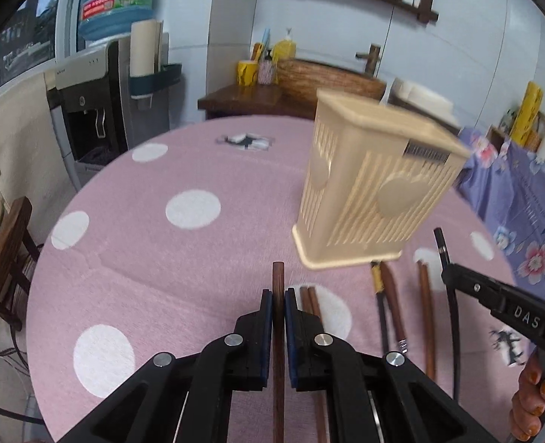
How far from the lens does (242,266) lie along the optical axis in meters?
0.22

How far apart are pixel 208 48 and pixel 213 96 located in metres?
0.18

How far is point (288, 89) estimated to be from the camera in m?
0.65

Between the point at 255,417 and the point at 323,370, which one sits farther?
the point at 255,417

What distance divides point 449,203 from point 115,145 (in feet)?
2.91

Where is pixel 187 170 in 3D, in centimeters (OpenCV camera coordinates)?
(-13.0, -7.9, 33.1)

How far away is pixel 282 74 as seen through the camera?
63.2 centimetres

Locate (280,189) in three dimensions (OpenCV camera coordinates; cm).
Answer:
(1.0, -4.5, 31.9)

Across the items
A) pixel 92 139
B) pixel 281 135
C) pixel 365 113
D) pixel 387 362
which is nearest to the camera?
pixel 387 362

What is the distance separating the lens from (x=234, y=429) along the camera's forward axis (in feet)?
0.37

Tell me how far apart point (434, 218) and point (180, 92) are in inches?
33.36

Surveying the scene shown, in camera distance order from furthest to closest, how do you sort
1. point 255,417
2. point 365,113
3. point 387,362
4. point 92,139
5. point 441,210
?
point 92,139 > point 441,210 > point 365,113 > point 255,417 > point 387,362

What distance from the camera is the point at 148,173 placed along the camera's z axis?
1.048 ft

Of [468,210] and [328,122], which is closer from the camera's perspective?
[328,122]

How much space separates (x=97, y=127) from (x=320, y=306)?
0.80 m

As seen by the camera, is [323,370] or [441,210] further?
[441,210]

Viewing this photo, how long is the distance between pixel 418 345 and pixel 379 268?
0.314 ft

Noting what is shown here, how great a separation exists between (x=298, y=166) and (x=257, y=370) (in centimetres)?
34.0

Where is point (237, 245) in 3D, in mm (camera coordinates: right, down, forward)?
(-36, 25, 240)

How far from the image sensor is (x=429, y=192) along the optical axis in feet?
0.57

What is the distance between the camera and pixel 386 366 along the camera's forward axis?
57 millimetres

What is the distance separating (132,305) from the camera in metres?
0.17

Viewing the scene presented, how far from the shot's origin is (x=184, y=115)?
29.78 inches
